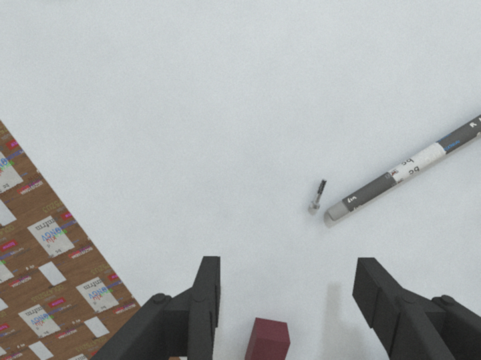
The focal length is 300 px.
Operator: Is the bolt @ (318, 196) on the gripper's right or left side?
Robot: right
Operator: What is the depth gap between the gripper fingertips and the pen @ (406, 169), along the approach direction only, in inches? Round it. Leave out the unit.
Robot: 1
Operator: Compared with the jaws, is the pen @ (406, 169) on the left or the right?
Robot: right
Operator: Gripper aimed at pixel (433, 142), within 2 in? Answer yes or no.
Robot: no
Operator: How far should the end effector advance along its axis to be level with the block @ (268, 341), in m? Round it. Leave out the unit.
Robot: 0.02
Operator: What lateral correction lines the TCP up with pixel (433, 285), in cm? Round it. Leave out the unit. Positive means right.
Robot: +10
